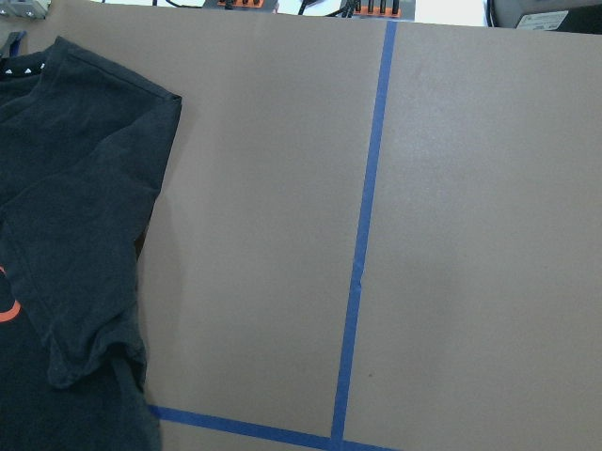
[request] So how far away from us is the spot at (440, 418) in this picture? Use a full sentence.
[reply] Relative to the camera, the spot at (440, 418) sits at a depth of 34.4 cm.
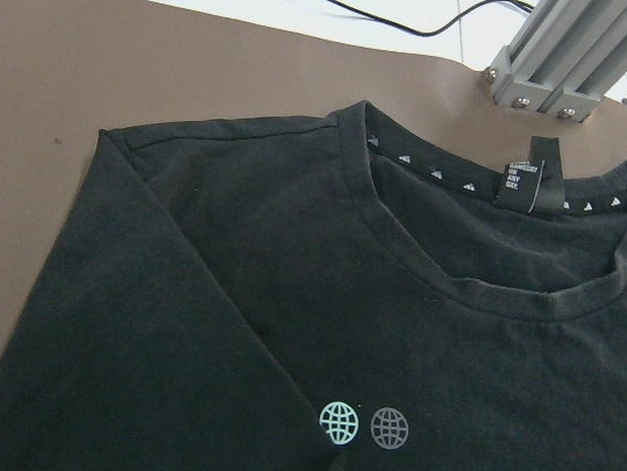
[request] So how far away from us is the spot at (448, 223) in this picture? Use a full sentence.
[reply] Relative to the camera, the spot at (448, 223) sits at a depth of 29.7 cm.
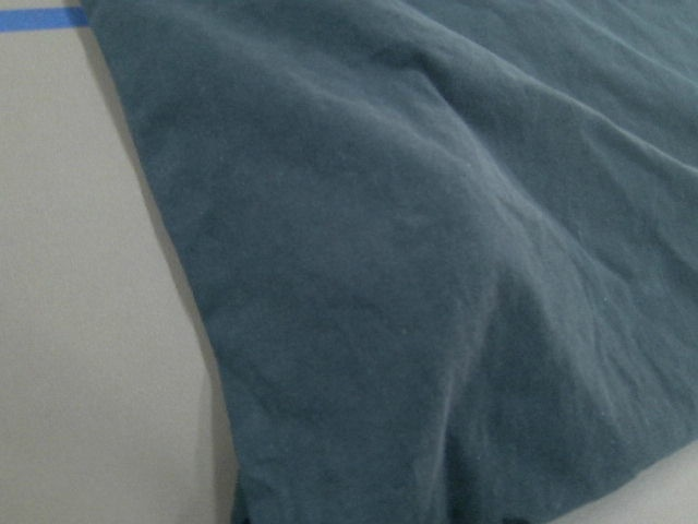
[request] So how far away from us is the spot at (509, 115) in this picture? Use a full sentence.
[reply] Relative to the camera, the spot at (509, 115) sits at a depth of 22.1 cm.
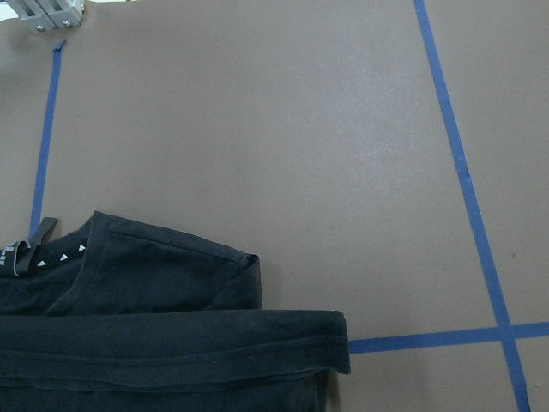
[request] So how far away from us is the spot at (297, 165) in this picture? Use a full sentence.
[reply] Relative to the camera, the spot at (297, 165) sits at a depth of 36.5 cm.
